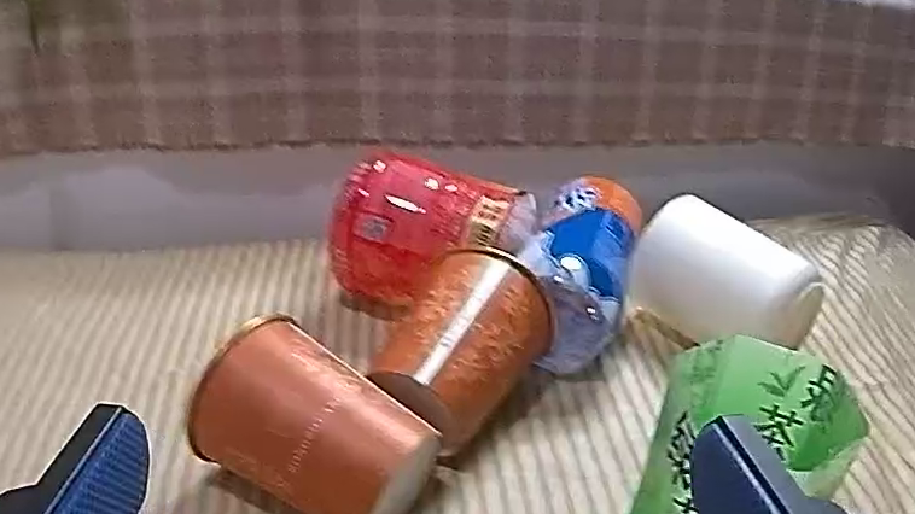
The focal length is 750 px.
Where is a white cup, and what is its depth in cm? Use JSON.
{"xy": [724, 270], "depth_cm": 36.5}
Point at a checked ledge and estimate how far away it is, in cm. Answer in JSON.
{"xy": [363, 57], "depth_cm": 46.4}
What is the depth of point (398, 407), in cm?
28.2
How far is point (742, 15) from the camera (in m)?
0.480
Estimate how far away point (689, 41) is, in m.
0.484
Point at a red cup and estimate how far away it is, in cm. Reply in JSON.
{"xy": [398, 225], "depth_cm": 38.5}
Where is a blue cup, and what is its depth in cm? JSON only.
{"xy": [582, 275], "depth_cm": 35.3}
